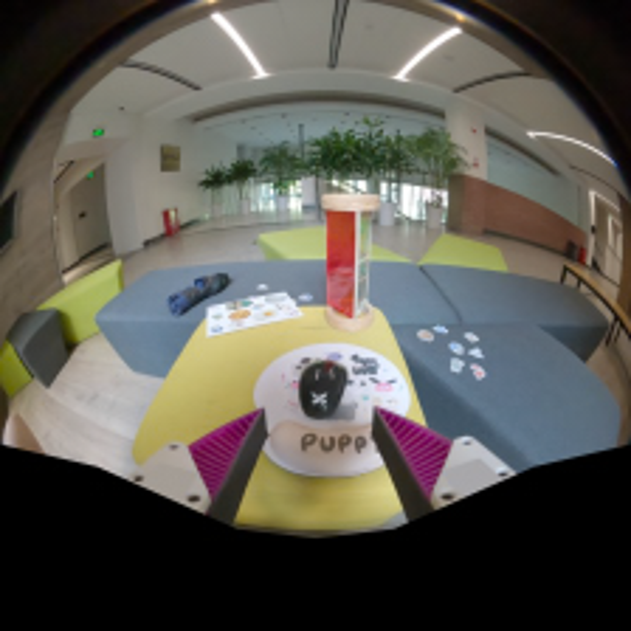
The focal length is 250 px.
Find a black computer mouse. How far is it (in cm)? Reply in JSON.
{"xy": [319, 387], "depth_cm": 30.0}
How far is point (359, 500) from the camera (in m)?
0.205
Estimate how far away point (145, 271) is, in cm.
255.6
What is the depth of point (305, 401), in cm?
29.7
